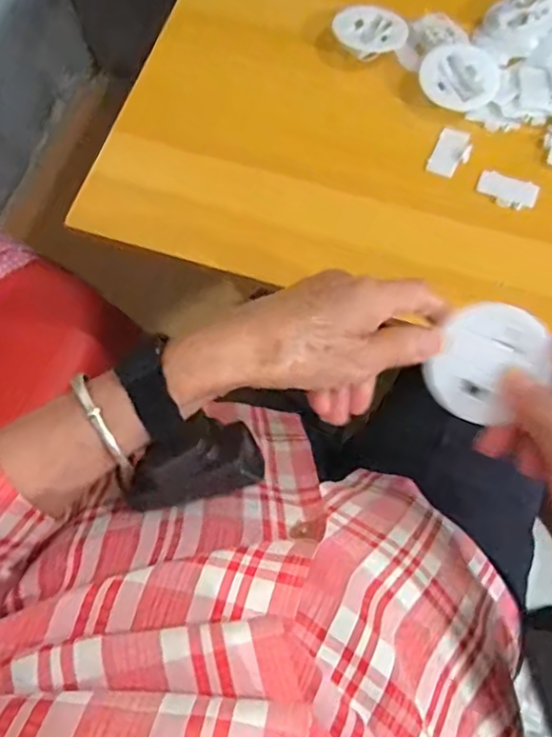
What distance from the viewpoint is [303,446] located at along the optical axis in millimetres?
389

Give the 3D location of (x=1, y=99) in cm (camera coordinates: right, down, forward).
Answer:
(-47.2, -46.2, 100.7)

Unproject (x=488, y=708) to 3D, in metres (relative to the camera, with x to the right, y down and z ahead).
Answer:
(0.107, 0.172, 0.296)

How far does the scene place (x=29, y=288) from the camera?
0.704 m

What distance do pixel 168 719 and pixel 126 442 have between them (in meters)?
0.139

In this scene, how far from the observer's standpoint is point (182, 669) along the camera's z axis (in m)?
0.209

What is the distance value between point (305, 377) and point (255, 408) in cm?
15.4

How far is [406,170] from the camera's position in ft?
1.628

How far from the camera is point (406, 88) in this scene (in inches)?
20.43

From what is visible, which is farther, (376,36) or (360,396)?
(376,36)

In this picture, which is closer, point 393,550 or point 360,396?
point 393,550

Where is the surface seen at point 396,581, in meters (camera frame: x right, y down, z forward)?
(0.062, 0.110, 0.302)

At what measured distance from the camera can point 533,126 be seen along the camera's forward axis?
1.624 feet

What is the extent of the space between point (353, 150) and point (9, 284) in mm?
438

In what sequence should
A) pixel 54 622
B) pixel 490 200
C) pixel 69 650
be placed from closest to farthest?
1. pixel 69 650
2. pixel 54 622
3. pixel 490 200

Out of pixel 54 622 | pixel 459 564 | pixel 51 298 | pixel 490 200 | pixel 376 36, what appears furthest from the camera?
pixel 51 298

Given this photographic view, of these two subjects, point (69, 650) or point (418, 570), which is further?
point (418, 570)

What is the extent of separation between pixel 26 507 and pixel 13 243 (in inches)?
20.45

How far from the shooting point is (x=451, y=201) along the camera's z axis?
48.5 centimetres

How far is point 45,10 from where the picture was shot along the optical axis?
1.006 m

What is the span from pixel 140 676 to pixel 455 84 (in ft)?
1.650

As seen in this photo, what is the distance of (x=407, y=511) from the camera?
0.365 m

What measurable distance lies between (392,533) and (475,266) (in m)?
0.247
